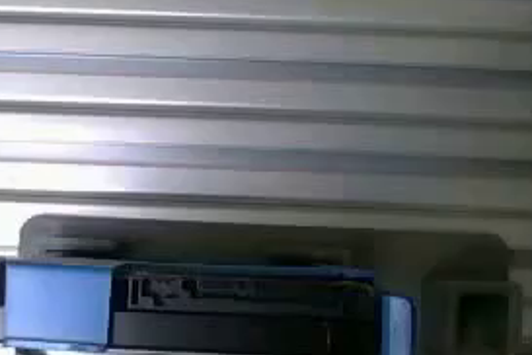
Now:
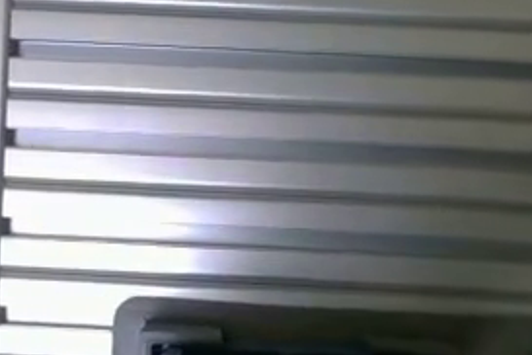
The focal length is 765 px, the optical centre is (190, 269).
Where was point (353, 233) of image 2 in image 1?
[260, 148]
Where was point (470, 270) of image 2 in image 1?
[377, 184]
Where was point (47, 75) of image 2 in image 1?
out of view
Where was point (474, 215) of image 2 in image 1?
[380, 130]
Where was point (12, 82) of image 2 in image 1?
out of view
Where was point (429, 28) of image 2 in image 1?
out of view
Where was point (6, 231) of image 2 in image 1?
out of view
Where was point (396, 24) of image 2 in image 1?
out of view
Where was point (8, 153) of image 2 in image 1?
out of view
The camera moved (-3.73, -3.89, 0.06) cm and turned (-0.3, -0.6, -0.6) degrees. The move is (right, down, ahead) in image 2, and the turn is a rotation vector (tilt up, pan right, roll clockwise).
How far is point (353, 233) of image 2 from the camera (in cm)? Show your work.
Match in image 1: (260, 148)
Lens distortion: small
Without the rotation = (260, 148) rotated by (0.3, 0.6, 0.6) degrees = (269, 145)
Shift in y = 145 - 233 = -88 px
Pixels from centre = 145 - 269 = -124 px
Depth = (focal length × move down - pixels from centre × move ahead) / shift = (765 × (-3.89) - (-124) × 0.06) / (-88) = (-2975.85 - (-7.44)) / (-88) = -2968.41 / (-88) = 33.7 cm
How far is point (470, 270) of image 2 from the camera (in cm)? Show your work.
Match in image 1: (377, 184)
Lens distortion: small
Without the rotation = (377, 184) rotated by (0.3, 0.6, 0.6) degrees = (387, 182)
Shift in y = 182 - 270 = -88 px
Pixels from centre = 182 - 269 = -87 px
Depth = (focal length × move down - pixels from centre × move ahead) / shift = (765 × (-3.89) - (-87) × 0.06) / (-88) = (-2975.85 - (-5.22)) / (-88) = -2970.63 / (-88) = 33.8 cm
